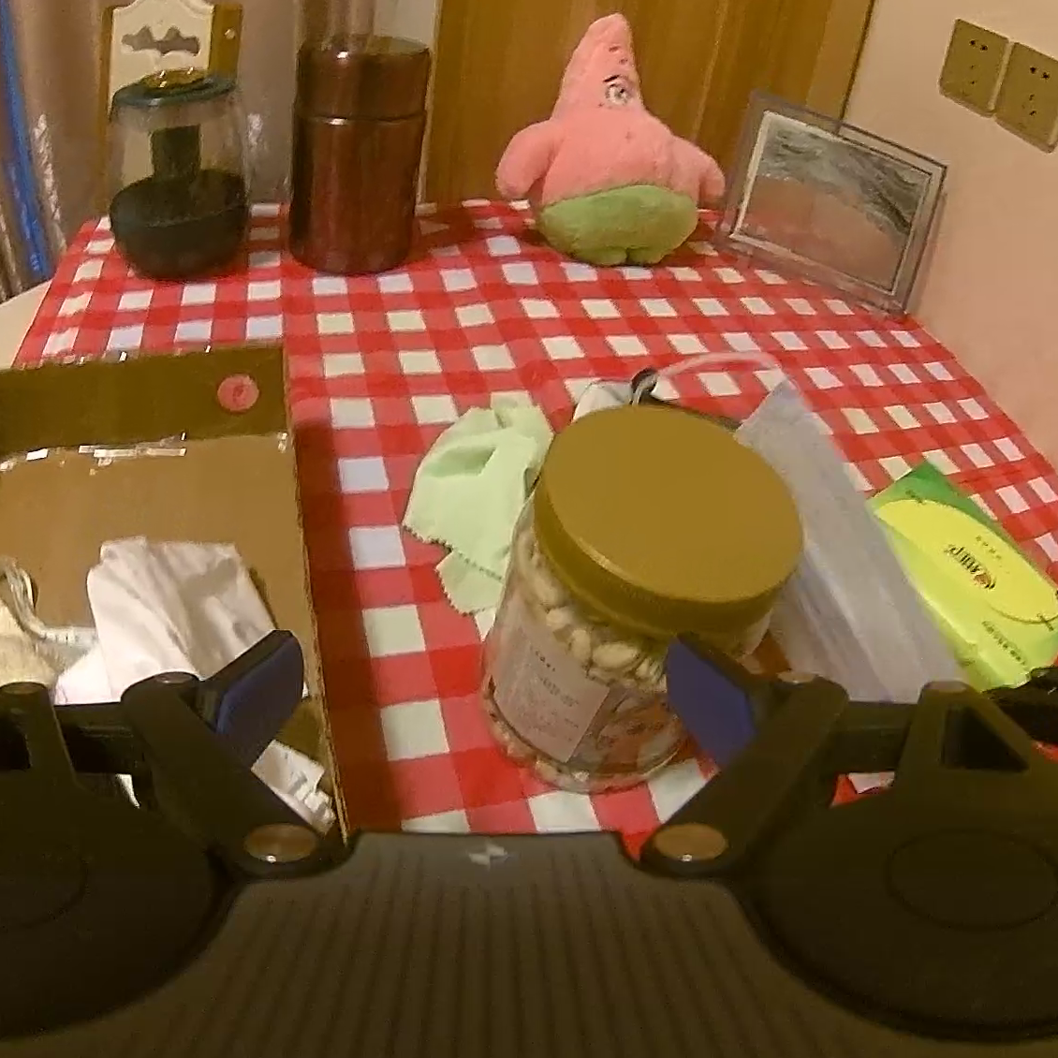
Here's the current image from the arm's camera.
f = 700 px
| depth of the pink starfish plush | 57.2 cm |
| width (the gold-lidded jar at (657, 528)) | 8.9 cm |
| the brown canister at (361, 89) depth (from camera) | 47.9 cm |
